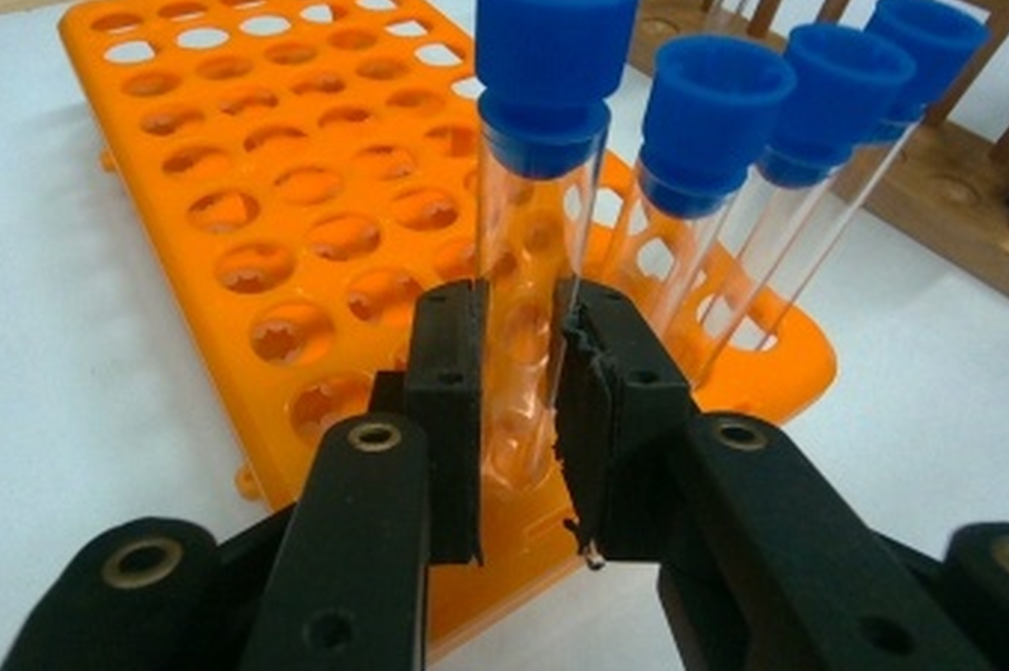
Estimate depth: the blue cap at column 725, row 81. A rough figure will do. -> 3 inches
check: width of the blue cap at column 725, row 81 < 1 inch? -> yep
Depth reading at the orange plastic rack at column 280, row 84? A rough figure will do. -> 8 inches
